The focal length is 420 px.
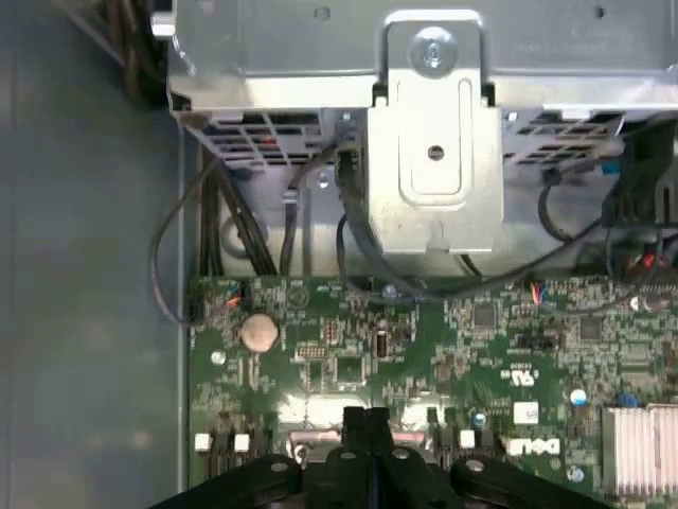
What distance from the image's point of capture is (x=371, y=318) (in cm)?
23.0

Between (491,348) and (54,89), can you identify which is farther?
(491,348)

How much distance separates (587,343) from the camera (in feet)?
0.75

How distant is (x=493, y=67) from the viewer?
5.96 inches

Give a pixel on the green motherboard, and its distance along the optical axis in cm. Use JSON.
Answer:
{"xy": [424, 350], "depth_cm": 22.9}

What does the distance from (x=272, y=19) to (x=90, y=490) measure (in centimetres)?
17.7

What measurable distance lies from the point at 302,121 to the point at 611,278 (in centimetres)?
18.7

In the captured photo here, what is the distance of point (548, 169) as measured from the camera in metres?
0.24

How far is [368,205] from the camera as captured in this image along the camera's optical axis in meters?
0.15

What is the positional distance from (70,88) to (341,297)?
15.2 cm

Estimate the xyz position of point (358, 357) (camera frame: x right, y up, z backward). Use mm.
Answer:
(12, -54, -230)

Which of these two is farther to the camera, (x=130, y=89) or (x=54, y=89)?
(x=130, y=89)

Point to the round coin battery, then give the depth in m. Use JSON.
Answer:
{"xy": [260, 332], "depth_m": 0.225}

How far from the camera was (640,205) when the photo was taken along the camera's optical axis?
0.540 ft

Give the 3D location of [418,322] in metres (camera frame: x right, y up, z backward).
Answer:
(0.045, -0.035, -0.230)

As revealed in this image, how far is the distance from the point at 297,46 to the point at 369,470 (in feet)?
0.46

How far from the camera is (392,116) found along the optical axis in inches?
5.93

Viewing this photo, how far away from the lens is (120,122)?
16.3 cm

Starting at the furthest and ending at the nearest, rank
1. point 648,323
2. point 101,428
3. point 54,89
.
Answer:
point 648,323
point 101,428
point 54,89
